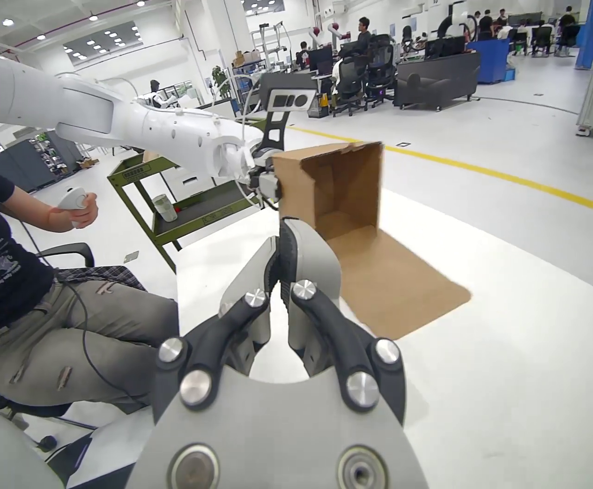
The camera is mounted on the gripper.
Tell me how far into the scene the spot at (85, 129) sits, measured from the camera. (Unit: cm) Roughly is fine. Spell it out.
Thirty-six centimetres.
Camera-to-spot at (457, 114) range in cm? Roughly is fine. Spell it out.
Two hundred ninety-four centimetres.
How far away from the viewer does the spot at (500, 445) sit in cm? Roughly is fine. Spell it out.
Nineteen centimetres.
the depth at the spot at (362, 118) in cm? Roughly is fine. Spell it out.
Three hundred eighty-one centimetres.
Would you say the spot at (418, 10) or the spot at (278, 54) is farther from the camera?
The spot at (278, 54).
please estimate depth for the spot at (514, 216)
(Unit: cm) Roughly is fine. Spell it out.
One hundred twenty-three centimetres.
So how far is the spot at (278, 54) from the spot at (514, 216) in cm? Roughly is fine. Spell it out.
Five hundred eighty-three centimetres.
